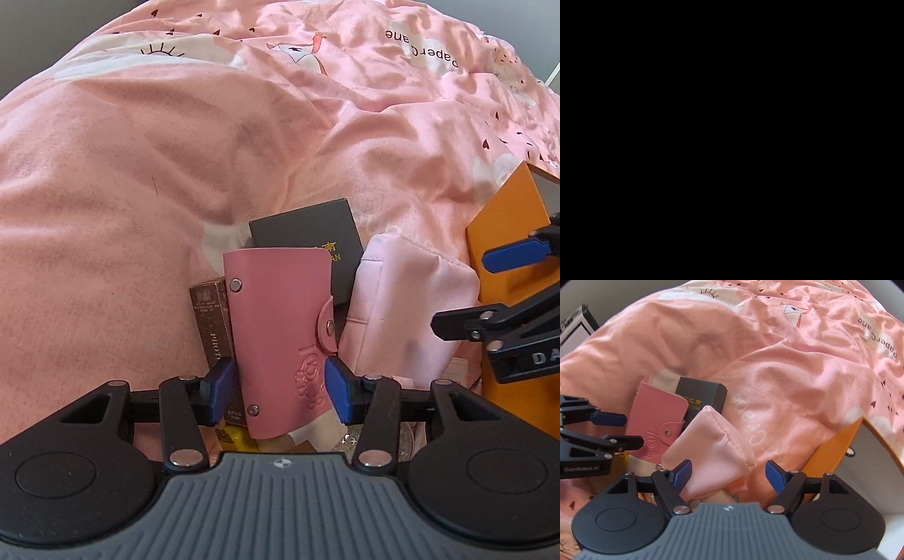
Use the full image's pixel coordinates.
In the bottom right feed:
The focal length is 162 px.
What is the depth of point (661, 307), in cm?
20.8
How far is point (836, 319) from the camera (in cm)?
28.3
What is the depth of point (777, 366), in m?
0.22
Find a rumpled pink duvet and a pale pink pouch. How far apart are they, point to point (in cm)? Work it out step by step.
Rumpled pink duvet: at (775, 355), depth: about 22.5 cm
Pale pink pouch: at (710, 450), depth: about 17.2 cm
Gap in the image plane: about 16.1 cm
Depth gap = 22.5 - 17.2 = 5.3 cm
Total distance = sqrt(gap in the image plane^2 + depth gap^2) = sqrt(16.1^2 + 5.3^2) = 16.9 cm
